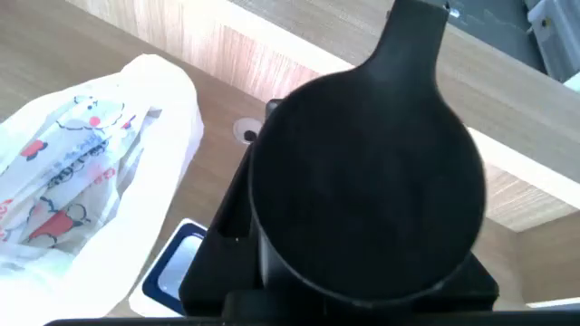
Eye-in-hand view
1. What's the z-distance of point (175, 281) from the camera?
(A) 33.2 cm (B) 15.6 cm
A
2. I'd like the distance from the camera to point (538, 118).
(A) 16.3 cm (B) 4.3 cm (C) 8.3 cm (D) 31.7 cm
D
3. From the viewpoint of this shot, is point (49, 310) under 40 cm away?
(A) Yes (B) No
A
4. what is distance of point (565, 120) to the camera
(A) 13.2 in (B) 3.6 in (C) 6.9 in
A
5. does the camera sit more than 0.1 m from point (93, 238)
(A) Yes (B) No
A
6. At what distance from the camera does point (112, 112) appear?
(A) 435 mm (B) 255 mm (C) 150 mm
A
